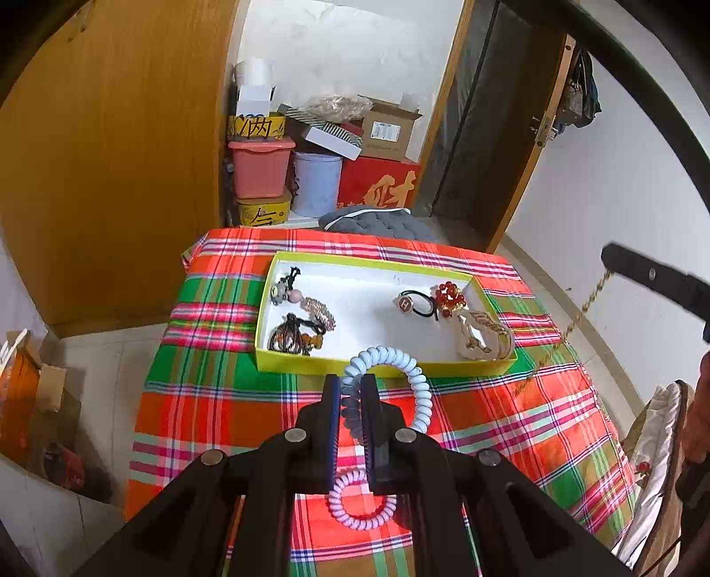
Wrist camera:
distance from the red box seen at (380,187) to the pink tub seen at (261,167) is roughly 566 millimeters
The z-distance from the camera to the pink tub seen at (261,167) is 773 millimeters.
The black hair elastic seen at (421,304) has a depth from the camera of 351 millimeters.
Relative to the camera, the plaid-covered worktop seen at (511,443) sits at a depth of 225 millimeters.
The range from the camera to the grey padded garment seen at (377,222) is 949 millimeters.
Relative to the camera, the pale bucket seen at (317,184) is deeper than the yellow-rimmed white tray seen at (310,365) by 710 millimeters.
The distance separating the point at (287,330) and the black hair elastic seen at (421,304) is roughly 180 millimeters.
